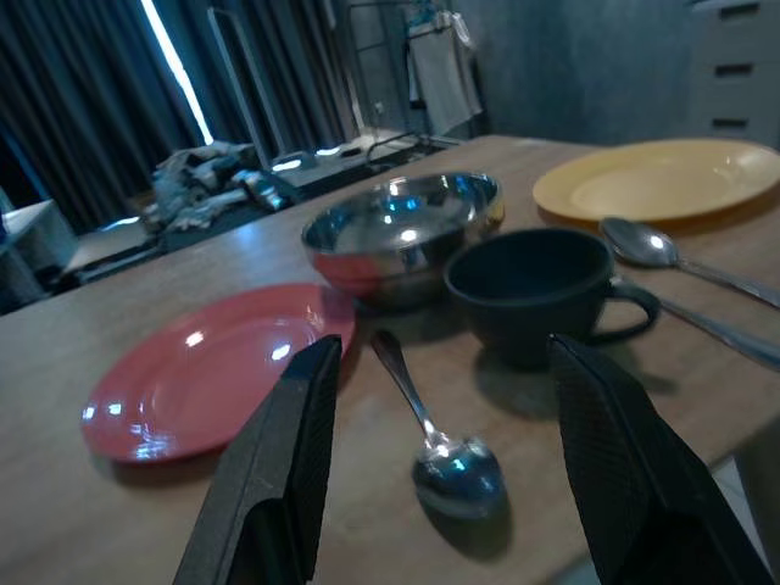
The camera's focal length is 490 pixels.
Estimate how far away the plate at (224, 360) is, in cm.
37.3
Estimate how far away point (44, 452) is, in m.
0.357
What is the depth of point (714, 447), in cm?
22.8
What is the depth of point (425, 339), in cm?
36.0
